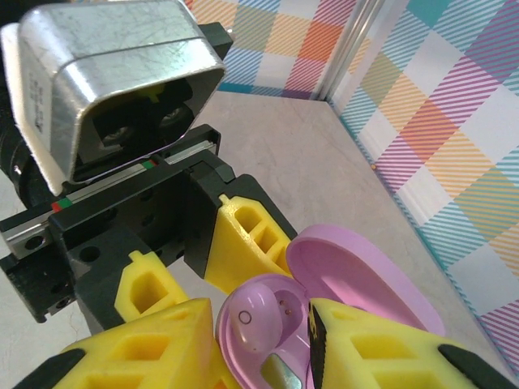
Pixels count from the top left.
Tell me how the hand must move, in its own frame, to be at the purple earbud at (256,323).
0.1 centimeters left, 0.5 centimeters down, 0.2 centimeters forward.
